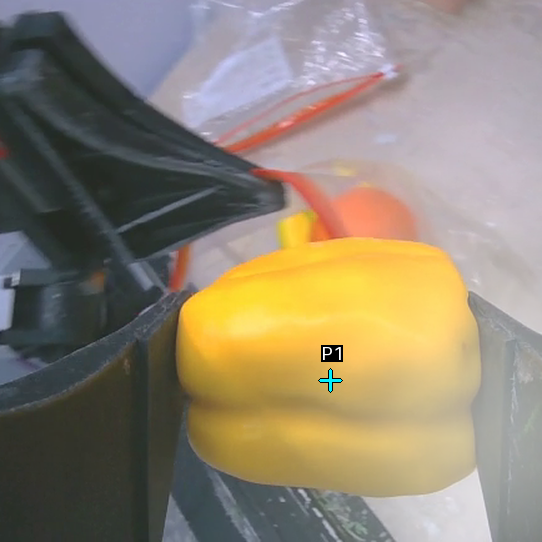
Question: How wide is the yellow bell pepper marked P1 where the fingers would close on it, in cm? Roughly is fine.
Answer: Looks like 7 cm.

